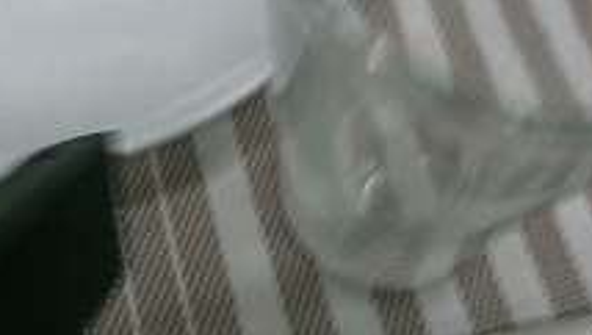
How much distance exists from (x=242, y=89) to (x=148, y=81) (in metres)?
0.03

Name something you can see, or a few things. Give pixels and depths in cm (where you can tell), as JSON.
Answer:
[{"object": "clear glass", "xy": [493, 89]}, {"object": "striped placemat", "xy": [203, 228], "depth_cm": 16.1}]

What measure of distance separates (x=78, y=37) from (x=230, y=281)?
8.3 cm

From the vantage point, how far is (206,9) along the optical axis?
0.18 metres

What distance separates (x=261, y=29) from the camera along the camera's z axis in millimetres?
167

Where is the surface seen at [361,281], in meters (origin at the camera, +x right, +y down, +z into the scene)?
(0.017, 0.029, 0.154)

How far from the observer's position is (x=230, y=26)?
6.77 inches

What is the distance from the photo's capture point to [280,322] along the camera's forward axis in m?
0.15

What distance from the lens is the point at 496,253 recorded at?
16.1 centimetres

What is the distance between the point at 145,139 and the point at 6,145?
1.33 inches

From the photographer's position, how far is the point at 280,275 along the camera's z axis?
15.7 cm

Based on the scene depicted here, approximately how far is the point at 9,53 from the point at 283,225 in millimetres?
91

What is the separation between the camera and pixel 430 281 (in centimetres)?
15.5

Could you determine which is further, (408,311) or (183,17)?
(183,17)

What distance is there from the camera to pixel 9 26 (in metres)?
0.17

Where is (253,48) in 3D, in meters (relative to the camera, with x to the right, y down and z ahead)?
(-0.011, -0.032, 0.163)
